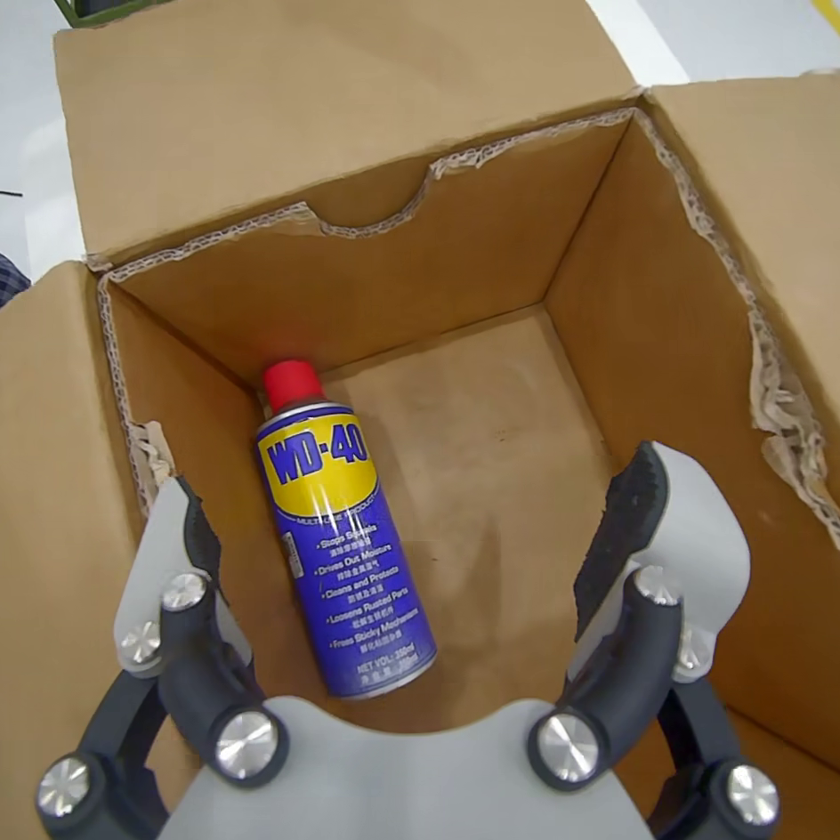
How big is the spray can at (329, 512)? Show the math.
Physical span ≈ 19.0 cm
Endpoints: (280, 363), (389, 691)
Apparent span = √((389 - 280)² + (691 - 363)²) = 346 px
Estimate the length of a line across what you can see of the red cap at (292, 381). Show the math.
Physical span ≈ 3.1 cm
Endpoints: (266, 391), (316, 374)
Apparent span = √((316 - 266)² + (391 - 374)²) = 53 px
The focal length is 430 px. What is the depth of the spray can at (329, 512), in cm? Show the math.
Depth = focal length × physical span / apparent span = 430 × 19.0 / 346 = 23.6 cm
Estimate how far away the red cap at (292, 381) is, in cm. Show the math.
Depth = focal length × physical span / apparent span = 430 × 3.1 / 53 = 25.2 cm
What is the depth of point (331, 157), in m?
0.158
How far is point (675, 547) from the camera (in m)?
0.080
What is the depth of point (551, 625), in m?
0.273
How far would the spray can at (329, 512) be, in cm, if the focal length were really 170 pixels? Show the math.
Depth = focal length × physical span / apparent span = 170 × 19.0 / 346 = 9.3 cm
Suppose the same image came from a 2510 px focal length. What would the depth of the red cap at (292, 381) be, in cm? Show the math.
Depth = focal length × physical span / apparent span = 2510 × 3.1 / 53 = 146.8 cm
